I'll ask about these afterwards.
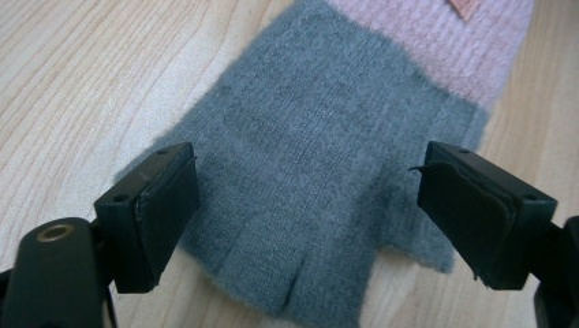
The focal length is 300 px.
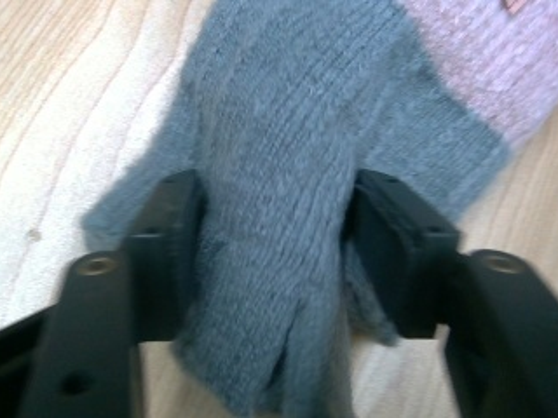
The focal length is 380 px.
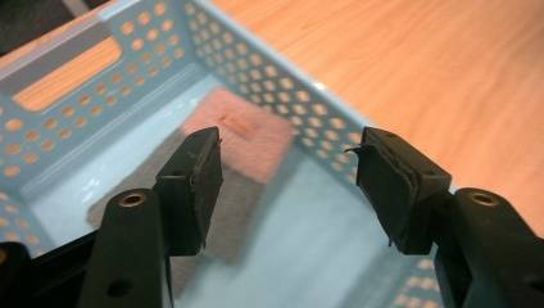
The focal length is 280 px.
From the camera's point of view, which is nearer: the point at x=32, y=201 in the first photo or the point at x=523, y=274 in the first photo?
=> point at x=523, y=274 in the first photo
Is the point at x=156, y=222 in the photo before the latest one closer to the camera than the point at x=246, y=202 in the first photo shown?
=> Yep.
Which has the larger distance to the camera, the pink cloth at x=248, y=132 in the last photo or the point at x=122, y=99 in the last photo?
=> point at x=122, y=99 in the last photo
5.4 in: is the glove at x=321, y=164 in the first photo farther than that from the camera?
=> Nope.
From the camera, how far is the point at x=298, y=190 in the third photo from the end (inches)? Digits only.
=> 4.0
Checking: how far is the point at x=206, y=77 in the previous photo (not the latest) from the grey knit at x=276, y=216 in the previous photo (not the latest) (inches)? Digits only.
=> 1.7
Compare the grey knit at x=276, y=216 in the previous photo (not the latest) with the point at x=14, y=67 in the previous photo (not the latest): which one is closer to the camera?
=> grey knit at x=276, y=216 in the previous photo (not the latest)
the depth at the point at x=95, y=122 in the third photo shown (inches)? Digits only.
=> 9.5
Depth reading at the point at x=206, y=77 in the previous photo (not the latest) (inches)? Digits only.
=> 4.0
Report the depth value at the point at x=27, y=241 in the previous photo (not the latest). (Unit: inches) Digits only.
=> 4.1
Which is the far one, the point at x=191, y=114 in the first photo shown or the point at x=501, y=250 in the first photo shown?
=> point at x=191, y=114 in the first photo shown
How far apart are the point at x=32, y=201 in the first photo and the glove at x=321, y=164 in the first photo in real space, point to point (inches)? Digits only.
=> 4.2
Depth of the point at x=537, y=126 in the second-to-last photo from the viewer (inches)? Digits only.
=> 5.2
